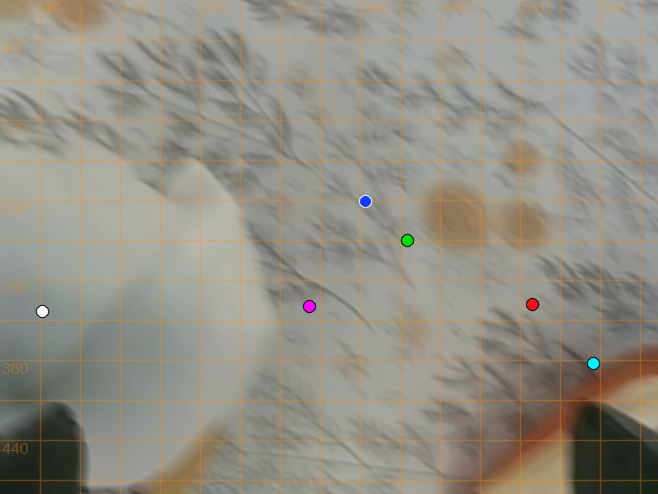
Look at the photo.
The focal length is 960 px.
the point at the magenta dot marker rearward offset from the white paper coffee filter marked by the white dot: 0.20 meters
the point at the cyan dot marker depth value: 0.52 meters
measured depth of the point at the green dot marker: 0.51 meters
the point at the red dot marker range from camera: 0.52 meters
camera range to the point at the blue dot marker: 0.51 meters
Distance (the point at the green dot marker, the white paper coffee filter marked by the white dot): 0.26 meters
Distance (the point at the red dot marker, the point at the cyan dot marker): 0.05 meters
